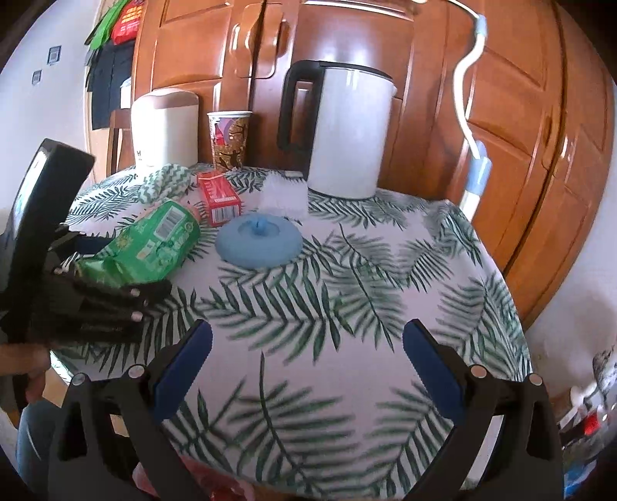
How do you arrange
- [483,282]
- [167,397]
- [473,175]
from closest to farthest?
[167,397], [483,282], [473,175]

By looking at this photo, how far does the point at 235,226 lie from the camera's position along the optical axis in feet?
0.862

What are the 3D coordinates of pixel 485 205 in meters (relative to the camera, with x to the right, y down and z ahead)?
(0.459, -0.128, 0.468)

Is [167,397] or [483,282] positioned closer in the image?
[167,397]

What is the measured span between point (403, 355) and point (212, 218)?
0.830 ft

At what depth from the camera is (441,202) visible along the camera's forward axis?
0.407 meters

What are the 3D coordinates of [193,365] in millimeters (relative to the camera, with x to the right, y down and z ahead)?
(-47, 46, 84)

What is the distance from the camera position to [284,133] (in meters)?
0.361

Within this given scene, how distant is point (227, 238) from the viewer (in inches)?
9.77

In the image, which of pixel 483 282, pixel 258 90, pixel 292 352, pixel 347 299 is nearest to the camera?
pixel 292 352

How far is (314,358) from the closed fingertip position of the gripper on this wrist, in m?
0.044

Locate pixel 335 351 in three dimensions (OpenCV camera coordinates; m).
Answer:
(0.022, 0.069, 0.162)

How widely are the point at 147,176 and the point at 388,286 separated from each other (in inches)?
16.85

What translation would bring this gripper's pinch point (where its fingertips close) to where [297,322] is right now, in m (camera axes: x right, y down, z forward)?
(-0.007, 0.015, 0.051)

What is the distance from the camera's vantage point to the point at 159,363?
0.069 m

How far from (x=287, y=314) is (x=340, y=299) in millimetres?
50

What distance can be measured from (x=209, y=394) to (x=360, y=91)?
16.05 inches

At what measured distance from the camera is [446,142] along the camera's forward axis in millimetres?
412

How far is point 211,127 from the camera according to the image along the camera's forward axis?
387mm

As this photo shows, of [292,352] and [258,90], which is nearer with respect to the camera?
[292,352]

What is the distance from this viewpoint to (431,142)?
420 mm

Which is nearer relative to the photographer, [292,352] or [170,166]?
[292,352]

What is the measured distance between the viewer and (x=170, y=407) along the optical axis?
0.061 m

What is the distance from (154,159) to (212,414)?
46.6 cm

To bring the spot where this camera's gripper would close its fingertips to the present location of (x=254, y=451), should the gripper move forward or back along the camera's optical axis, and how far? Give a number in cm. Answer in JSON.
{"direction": "back", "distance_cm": 3.1}

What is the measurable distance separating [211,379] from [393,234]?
11.05 inches

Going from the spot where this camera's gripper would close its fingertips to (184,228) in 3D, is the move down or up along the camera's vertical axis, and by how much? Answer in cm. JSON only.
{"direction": "up", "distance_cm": 6.3}
